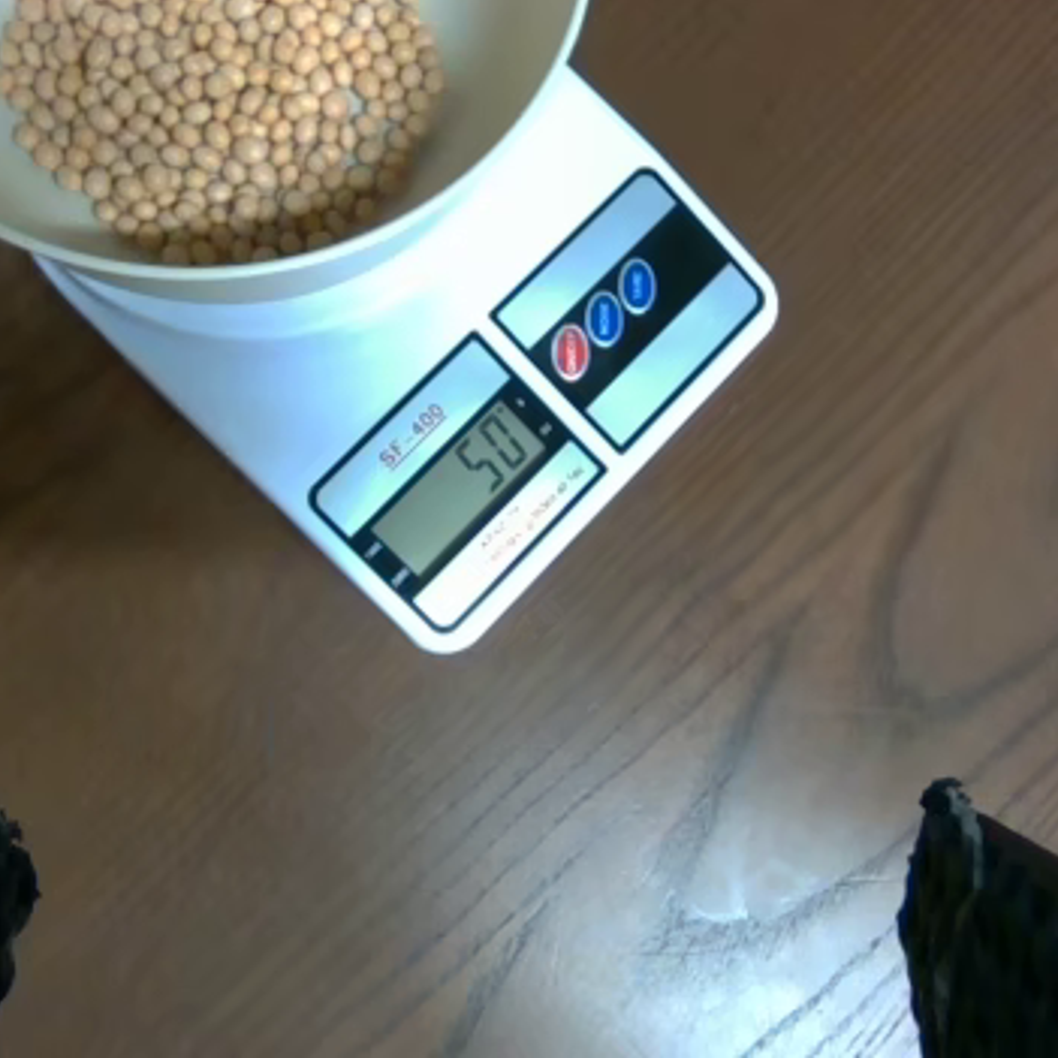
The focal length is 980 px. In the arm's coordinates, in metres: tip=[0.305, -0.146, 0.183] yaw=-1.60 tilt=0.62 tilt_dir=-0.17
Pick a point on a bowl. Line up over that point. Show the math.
Bowl: at (522, 46)
Spot straight below the gripper: (406, 738)
Gap right in the picture ≈ 0.021 m
Gap up in the picture ≈ 0.161 m
Picture right, in the arm's axes = (cos(yaw), sin(yaw)) = (cos(-1.60), sin(-1.60)) = (-0.029, -1.000)
Picture up, in the arm's axes = (-sin(yaw), cos(yaw)) = (1.000, -0.029)
Move = gap right · picture right + gap up · picture up = 0.021 · (-0.029, -1.000) + 0.161 · (1.000, -0.029) = (0.160, -0.026) m
Target = tip + move = (0.305, -0.146) + (0.160, -0.026) = (0.465, -0.172) m
Length of the move = √(0.160² + (-0.026)²) = 0.162 m
Lined up already (within 0.02 m)? 0.162 ≥ 0.02, so no
